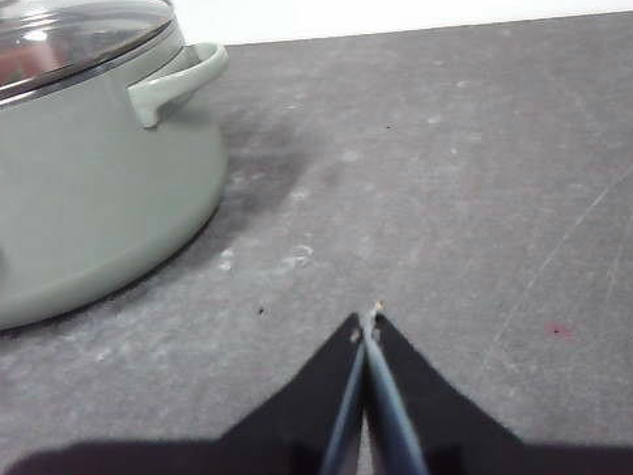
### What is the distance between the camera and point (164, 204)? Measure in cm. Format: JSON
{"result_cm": 35.5}

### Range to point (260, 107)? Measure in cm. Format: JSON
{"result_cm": 60.0}

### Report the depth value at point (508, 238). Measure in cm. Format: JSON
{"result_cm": 34.7}

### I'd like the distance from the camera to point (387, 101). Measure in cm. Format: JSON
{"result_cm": 55.5}

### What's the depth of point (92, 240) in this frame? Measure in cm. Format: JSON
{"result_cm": 33.1}

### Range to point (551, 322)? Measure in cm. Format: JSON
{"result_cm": 28.7}

